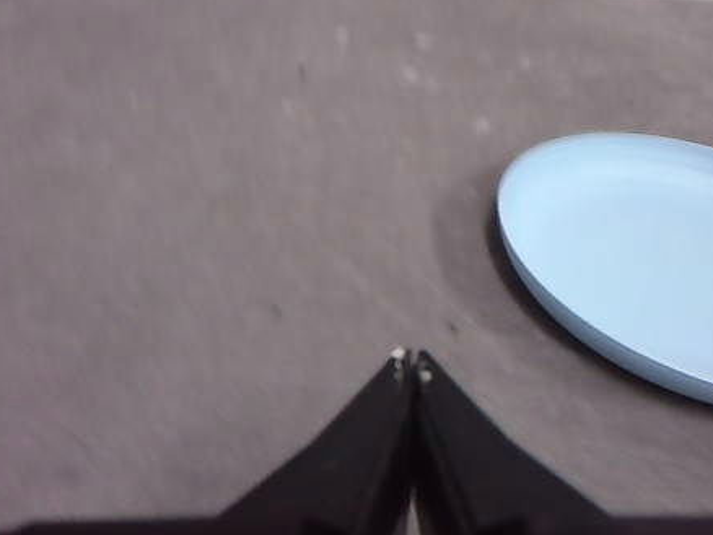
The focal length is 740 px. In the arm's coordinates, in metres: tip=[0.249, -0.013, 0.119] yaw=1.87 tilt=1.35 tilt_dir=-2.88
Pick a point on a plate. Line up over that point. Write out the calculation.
Plate: pixel (707, 267)
Going straight down, the gripper lands: below the image
Offset right in the image ≈ 0.165 m
Offset up in the image ≈ 0.198 m
Image right, in the arm's axes = (cos(yaw), sin(yaw)) = (cos(1.87), sin(1.87)) = (-0.295, 0.956)
Image up, in the arm's axes = (-sin(yaw), cos(yaw)) = (-0.956, -0.295)
Move = offset right * image right + offset up * image up = 0.165 * (-0.295, 0.956) + 0.198 * (-0.956, -0.295) = (-0.238, 0.099) m
New position = tip + move = (0.249, -0.013) + (-0.238, 0.099) = (0.011, 0.086) m
Length of the move = sqrt((-0.238)^2 + 0.099^2) = 0.258 m
Lined up before moving (within 0.02 m)? 0.258 >= 0.02, so no
